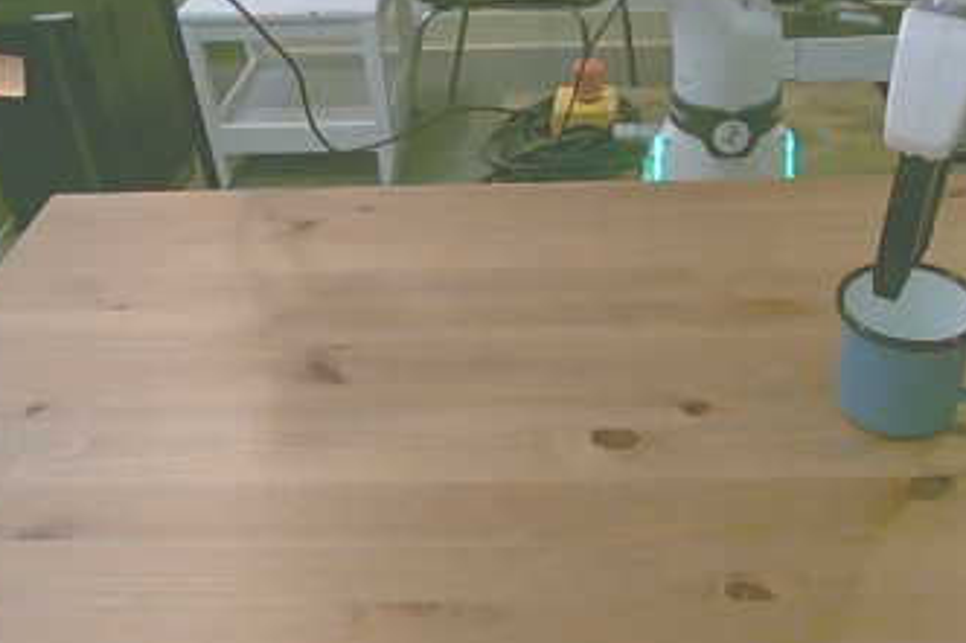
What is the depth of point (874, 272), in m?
0.683
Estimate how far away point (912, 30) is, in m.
0.597
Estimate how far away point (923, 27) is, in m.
0.595
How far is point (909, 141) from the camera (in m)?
0.604
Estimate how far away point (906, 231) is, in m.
0.663
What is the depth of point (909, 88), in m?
0.598
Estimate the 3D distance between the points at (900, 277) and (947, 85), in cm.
13.3
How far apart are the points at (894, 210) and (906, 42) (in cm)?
10.7
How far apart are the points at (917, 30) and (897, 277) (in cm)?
15.5
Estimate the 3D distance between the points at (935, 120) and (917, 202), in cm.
6.9
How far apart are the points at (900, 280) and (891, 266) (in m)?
0.010
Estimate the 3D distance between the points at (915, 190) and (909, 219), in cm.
1.9
